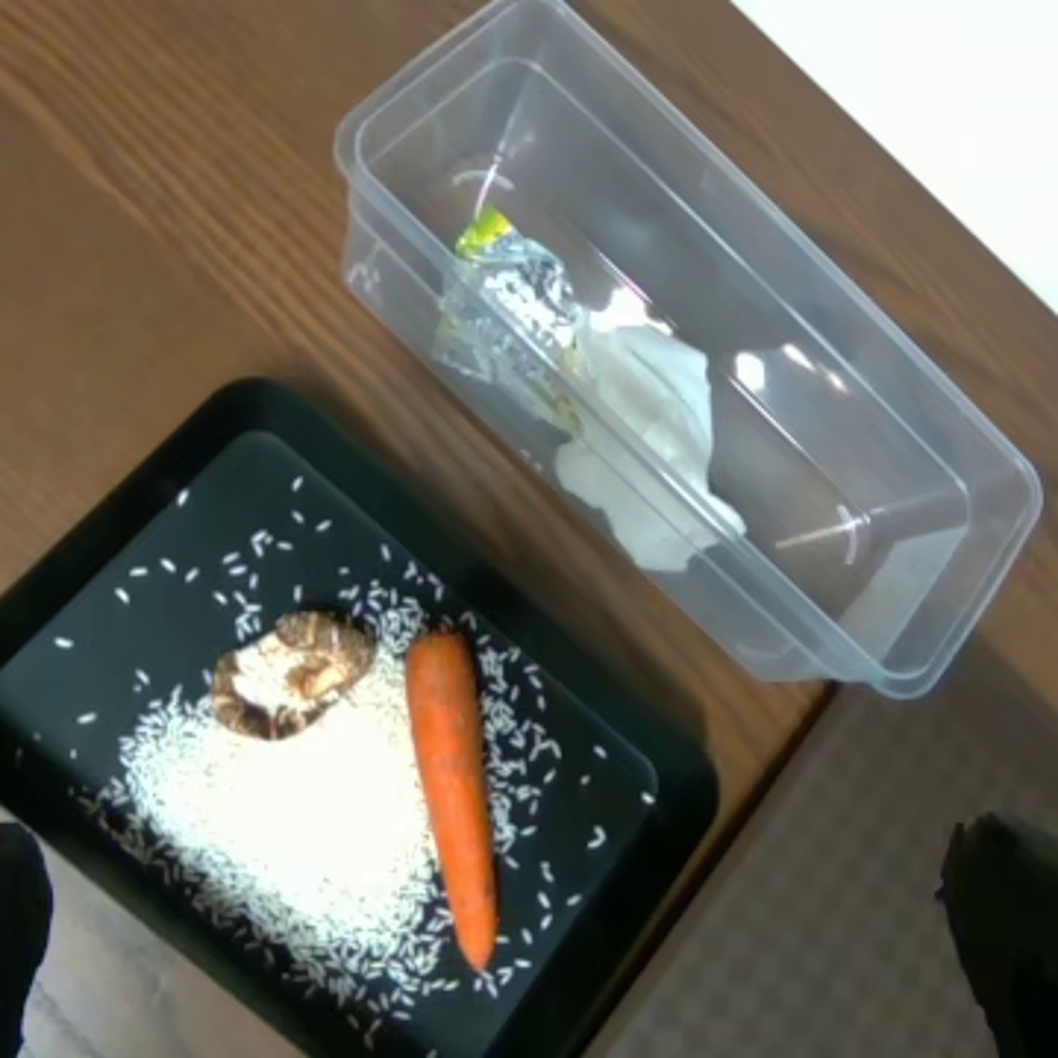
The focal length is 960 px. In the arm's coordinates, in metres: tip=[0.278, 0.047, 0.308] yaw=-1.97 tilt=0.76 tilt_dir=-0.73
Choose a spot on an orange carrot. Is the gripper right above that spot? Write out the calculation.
Orange carrot: at (445, 703)
Where the gripper would land: (264, 795)
Gap right in the image ≈ 0.068 m
Gap up in the image ≈ 0.037 m
Image right, in the arm's axes = (cos(yaw), sin(yaw)) = (cos(-1.97), sin(-1.97)) = (-0.389, -0.921)
Image up, in the arm's axes = (-sin(yaw), cos(yaw)) = (0.921, -0.389)
Move = gap right × image right + gap up × image up = 0.068 × (-0.389, -0.921) + 0.037 × (0.921, -0.389) = (0.008, -0.077) m
Target = tip + move = (0.278, 0.047) + (0.008, -0.077) = (0.286, -0.030) m
Distance to move = √(0.008² + (-0.077)²) = 0.077 m
Lined up (within 0.02 m)? 0.077 ≥ 0.02, so no
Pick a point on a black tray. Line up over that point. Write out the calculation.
Black tray: at (254, 459)
Where the gripper would land: (264, 795)
Gap right in the image ≈ -0.014 m
Gap up in the image ≈ 0.141 m
Image right, in the arm's axes = (cos(yaw), sin(yaw)) = (cos(-1.97), sin(-1.97)) = (-0.389, -0.921)
Image up, in the arm's axes = (-sin(yaw), cos(yaw)) = (0.921, -0.389)
Move = gap right × image right + gap up × image up = -0.014 × (-0.389, -0.921) + 0.141 × (0.921, -0.389) = (0.135, -0.042) m
Target = tip + move = (0.278, 0.047) + (0.135, -0.042) = (0.413, 0.005) m
Distance to move = √(0.135² + (-0.042)²) = 0.141 m
Lined up already (within 0.02 m)? 0.141 ≥ 0.02, so no
